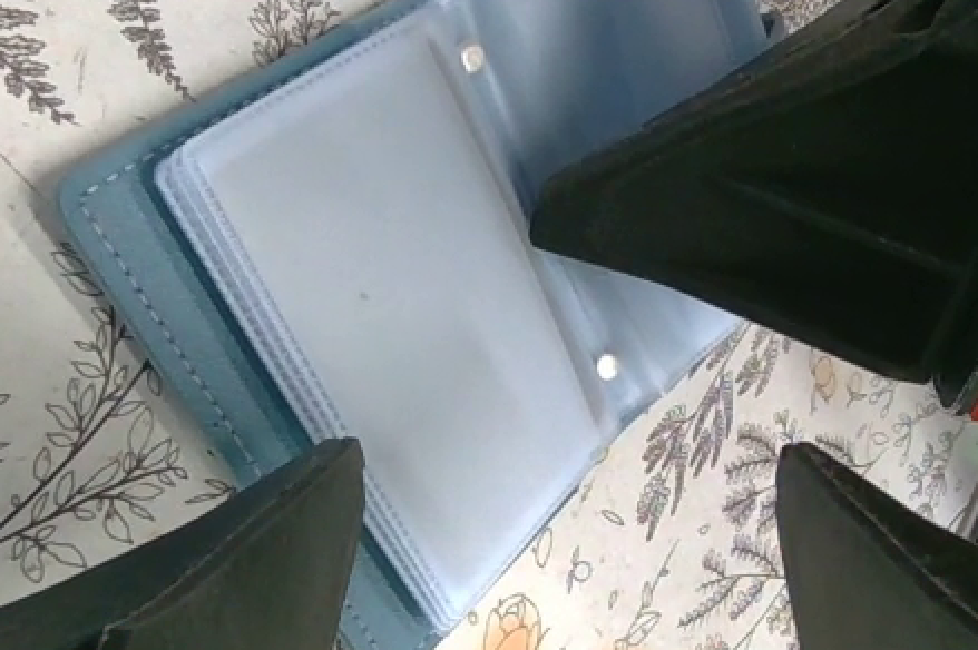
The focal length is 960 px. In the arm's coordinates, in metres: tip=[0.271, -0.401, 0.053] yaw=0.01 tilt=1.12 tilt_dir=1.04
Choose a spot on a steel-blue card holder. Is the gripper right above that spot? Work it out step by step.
Steel-blue card holder: at (157, 277)
Going straight down, the gripper lands at: (442, 438)
Error right in the picture: about -0.050 m
Error up in the picture: about 0.026 m
Picture right, in the arm's axes = (cos(yaw), sin(yaw)) = (cos(0.01), sin(0.01)) = (1.000, 0.010)
Picture up, in the arm's axes = (-sin(yaw), cos(yaw)) = (-0.010, 1.000)
Move = error right * picture right + error up * picture up = -0.050 * (1.000, 0.010) + 0.026 * (-0.010, 1.000) = (-0.050, 0.025) m
Goal = tip + move = (0.271, -0.401) + (-0.050, 0.025) = (0.221, -0.376) m
Distance to move = sqrt((-0.050)^2 + 0.025^2) = 0.056 m
Lined up (within 0.02 m)? 0.056 >= 0.02, so no
